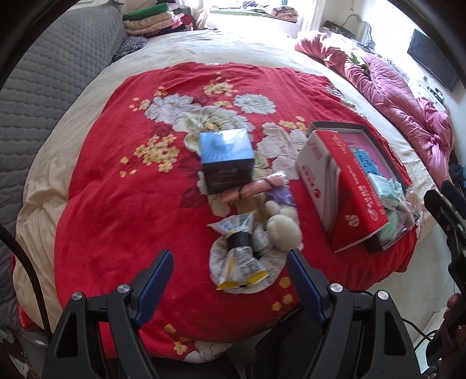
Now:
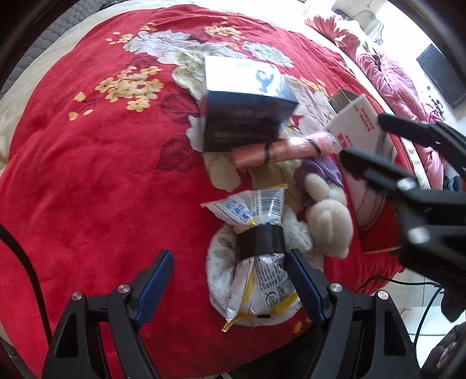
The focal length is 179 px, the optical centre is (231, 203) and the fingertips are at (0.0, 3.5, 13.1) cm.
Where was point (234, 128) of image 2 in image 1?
[222, 179]
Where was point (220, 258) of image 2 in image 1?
[217, 253]
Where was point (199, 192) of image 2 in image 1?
[205, 218]
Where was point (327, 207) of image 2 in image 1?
[272, 219]
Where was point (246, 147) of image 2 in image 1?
[229, 191]
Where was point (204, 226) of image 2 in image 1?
[208, 236]
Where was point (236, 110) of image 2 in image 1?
[219, 170]
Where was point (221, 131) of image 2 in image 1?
[215, 182]
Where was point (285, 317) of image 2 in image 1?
[257, 289]
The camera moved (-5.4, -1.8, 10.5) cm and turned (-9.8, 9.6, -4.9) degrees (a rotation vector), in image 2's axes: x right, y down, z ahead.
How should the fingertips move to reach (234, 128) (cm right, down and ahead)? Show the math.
Match in image 1: (222, 179)
Lens distortion: small
Corrected for the turn = (222, 179) rotated by (9.8, -9.6, 4.9) degrees = (194, 144)
Parallax in x = 194 - 234 = -40 px
Pixels from centre = 194 - 231 = -37 px
Depth = (focal length × move right - pixels from centre × move ahead) / parallax = (179 × (-5.4) - (-37) × 10.5) / (-40) = (-966.6 - (-388.5)) / (-40) = -578.1 / (-40) = 14.5 cm
Right of the camera ≈ 0.2 cm
Down from the camera ≈ -6.5 cm
Offset = (right, down, depth) - fingertips = (0.2, -6.5, 14.5) - (0.0, 3.5, 13.1) = (0.2, -10.0, 1.4) cm
Is that point where the fingertips would close? no
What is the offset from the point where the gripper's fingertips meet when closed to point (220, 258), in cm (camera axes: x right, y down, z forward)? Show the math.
Match in image 1: (217, 253)
Lens distortion: small
Corrected for the turn = (217, 253) rotated by (9.8, -9.6, 4.9) degrees = (184, 219)
Parallax in y = 219 - 258 = -39 px
Pixels from centre = 219 - 203 = 16 px
Depth = (focal length × move down - pixels from centre × move ahead) / parallax = (179 × (-1.8) - 16 × 10.5) / (-39) = (-322.2 - 168) / (-39) = -490.2 / (-39) = 12.6 cm
Right of the camera = (x - centre x) × depth / focal length = (220 - 231) × 12.6 / 179 = -0.8 cm
Down from the camera = (y - centre y) × depth / focal length = (258 - 203) × 12.6 / 179 = 3.9 cm
Offset = (right, down, depth) - fingertips = (-0.8, 3.9, 12.6) - (0.0, 3.5, 13.1) = (-0.8, 0.4, -0.5) cm
Is that point where the fingertips would close? yes
